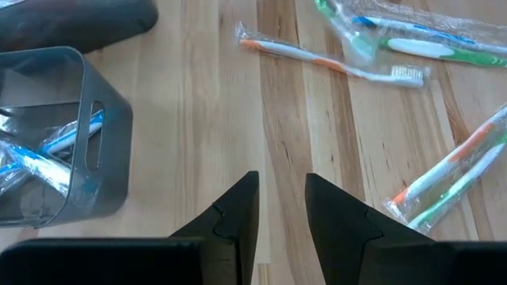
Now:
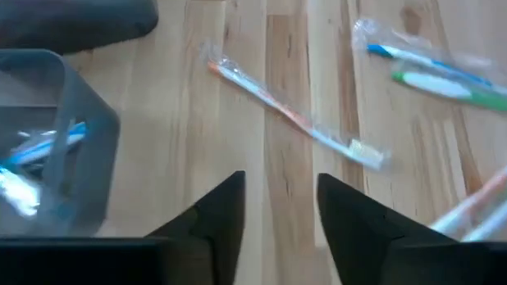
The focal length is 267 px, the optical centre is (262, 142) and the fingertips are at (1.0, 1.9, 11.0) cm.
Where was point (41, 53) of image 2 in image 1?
[62, 50]
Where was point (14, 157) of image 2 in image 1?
[45, 147]
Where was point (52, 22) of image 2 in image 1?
[65, 25]
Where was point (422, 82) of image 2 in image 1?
[405, 46]
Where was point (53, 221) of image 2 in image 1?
[83, 197]
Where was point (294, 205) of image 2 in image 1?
[294, 168]
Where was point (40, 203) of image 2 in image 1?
[71, 183]
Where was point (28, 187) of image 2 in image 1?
[59, 170]
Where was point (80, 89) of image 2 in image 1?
[97, 82]
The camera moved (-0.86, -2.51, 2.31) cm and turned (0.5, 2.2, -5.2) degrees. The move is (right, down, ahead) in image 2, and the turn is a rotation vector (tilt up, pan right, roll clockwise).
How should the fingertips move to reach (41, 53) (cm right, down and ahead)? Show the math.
In image 1: (62, 50)
Lens distortion: small
Without the rotation = (62, 50) rotated by (-0.5, -2.2, 5.2) degrees = (56, 31)
Disparity in y = 31 - 53 = -22 px
Pixels from centre = 31 - 142 = -111 px
Depth = (focal length * move down - pixels from centre * move ahead) / disparity = (267 * (-2.51) - (-111) * 2.31) / (-22) = (-670.17 - (-256.41)) / (-22) = -413.76 / (-22) = 18.8 cm
Right of the camera: about -15.8 cm
Down from the camera: about -6.4 cm
Offset = (right, down, depth) - fingertips = (-15.8, -6.4, 18.8) - (1.0, 1.9, 11.0) = (-16.8, -8.3, 7.8) cm
Between the fingers? no
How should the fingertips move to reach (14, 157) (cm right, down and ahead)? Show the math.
In image 1: (45, 147)
Lens distortion: small
Without the rotation = (45, 147) rotated by (-0.5, -2.2, 5.2) degrees = (28, 129)
Disparity in y = 129 - 157 = -28 px
Pixels from centre = 129 - 142 = -13 px
Depth = (focal length * move down - pixels from centre * move ahead) / disparity = (267 * (-2.51) - (-13) * 2.31) / (-28) = (-670.17 - (-30.03)) / (-28) = -640.14 / (-28) = 22.9 cm
Right of the camera: about -21.6 cm
Down from the camera: about 1.3 cm
Offset = (right, down, depth) - fingertips = (-21.6, 1.3, 22.9) - (1.0, 1.9, 11.0) = (-22.6, -0.6, 11.9) cm
Between the fingers? no
